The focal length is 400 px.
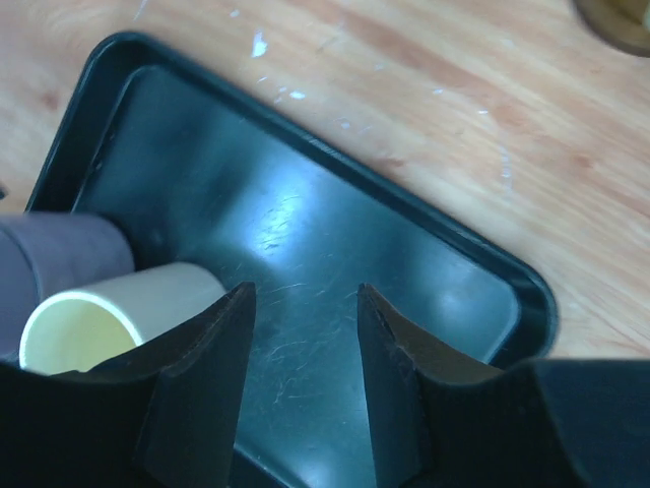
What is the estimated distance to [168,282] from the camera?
0.243 m

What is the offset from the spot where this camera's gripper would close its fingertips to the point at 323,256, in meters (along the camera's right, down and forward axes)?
(0.007, -0.009, 0.114)

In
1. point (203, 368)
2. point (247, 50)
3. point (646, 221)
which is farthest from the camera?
point (247, 50)

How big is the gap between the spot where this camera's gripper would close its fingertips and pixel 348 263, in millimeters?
113

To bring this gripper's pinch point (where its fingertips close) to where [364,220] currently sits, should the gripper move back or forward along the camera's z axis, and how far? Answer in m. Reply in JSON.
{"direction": "forward", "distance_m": 0.105}

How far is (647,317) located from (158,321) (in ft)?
0.894

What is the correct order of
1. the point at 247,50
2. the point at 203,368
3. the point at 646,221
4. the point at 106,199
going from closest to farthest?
the point at 203,368 → the point at 646,221 → the point at 247,50 → the point at 106,199

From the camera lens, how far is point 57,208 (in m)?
0.299

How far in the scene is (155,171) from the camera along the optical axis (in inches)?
11.23

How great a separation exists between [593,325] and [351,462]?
7.06 inches

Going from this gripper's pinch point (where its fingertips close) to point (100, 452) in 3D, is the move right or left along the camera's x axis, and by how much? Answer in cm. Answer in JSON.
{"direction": "left", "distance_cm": 2.3}

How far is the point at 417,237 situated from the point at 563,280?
88 millimetres

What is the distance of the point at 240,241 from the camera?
0.276 m

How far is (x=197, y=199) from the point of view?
28.0cm

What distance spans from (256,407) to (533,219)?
0.739ft

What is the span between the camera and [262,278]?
0.902 ft

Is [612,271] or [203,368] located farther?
[612,271]

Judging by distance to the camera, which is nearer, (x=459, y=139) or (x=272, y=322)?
(x=459, y=139)

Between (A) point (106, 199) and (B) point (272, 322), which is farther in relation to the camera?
(A) point (106, 199)

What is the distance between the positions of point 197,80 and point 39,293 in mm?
158

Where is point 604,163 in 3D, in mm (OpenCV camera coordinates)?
(160, -44, 221)

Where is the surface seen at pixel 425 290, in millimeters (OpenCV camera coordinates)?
(65, 31, 250)

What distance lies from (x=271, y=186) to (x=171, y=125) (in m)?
0.087

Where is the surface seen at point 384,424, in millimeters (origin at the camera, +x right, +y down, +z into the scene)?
(13, 40, 85)

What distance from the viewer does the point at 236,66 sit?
0.867 feet

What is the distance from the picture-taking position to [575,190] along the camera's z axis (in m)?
0.226

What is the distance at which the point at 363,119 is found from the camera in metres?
0.249
